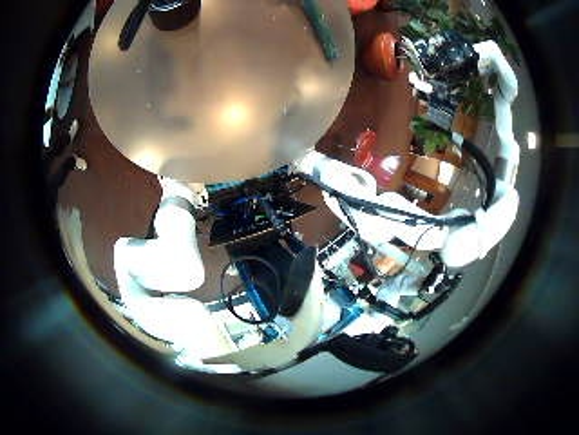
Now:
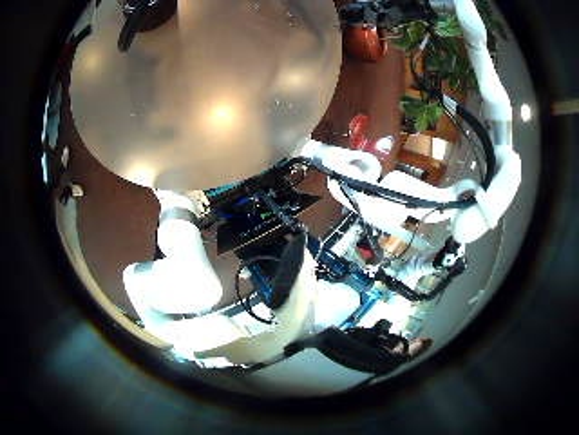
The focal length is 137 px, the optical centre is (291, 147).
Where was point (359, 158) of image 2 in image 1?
[358, 176]
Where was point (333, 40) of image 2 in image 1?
[347, 56]
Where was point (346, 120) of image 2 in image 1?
[354, 134]
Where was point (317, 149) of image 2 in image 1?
[318, 161]
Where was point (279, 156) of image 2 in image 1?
[282, 162]
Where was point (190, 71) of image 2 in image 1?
[208, 72]
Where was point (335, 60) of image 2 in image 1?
[346, 76]
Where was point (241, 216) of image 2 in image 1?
[236, 214]
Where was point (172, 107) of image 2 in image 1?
[187, 103]
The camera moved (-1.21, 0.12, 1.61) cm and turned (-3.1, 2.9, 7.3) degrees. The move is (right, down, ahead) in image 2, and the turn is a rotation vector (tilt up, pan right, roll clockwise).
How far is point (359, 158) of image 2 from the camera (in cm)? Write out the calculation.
Match in image 1: (358, 176)
Lens distortion: small
With the camera's turn undone = (358, 176) rotated by (3.1, -2.9, -7.3) degrees = (352, 160)
Parallax in x = 352 - 359 = -7 px, too small to triangulate
Estimated depth ≈ 35.7 cm
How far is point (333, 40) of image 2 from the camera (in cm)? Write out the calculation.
Match in image 1: (347, 56)
Lens distortion: too large to triangulate
Estimated depth ≈ 43.1 cm
